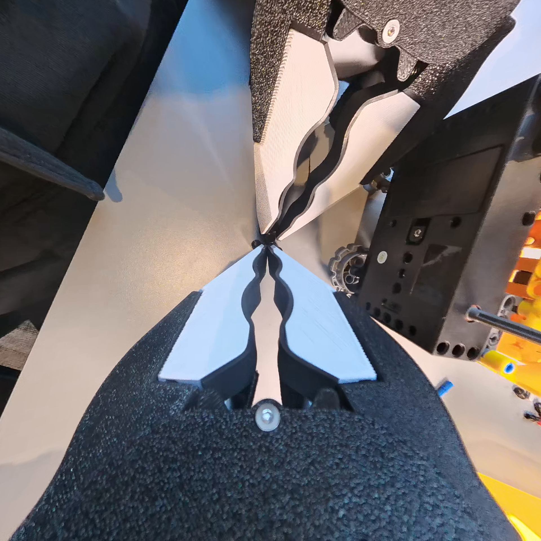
How far apart, point to point, are the point at [495, 304] and the point at [467, 438]?
a: 106mm b: 217mm c: 52mm d: 441mm
b: 217mm
What's the distance from my viewpoint to the point at [512, 469]?
a: 106mm b: 230mm c: 49mm d: 23mm
b: 230mm
Is the point at [40, 123] more in the foreground than the point at [226, 239]?
a: Yes b: No
a: Yes
Tell me how far into the scene the point at [407, 334] sits, measured from the camera.
a: 408mm b: 205mm c: 103mm d: 812mm
c: 103mm
Find the distance between the point at [467, 438] and the camera.
a: 218mm b: 151mm
a: 218mm
Tell me how far into the scene the point at [13, 148] sits, measured from the camera.
a: 25mm b: 48mm c: 13mm d: 91mm
d: 91mm
Work out how far the point at [495, 304] is from the camera's viewpoint.
a: 44mm b: 190mm c: 92mm
c: 92mm
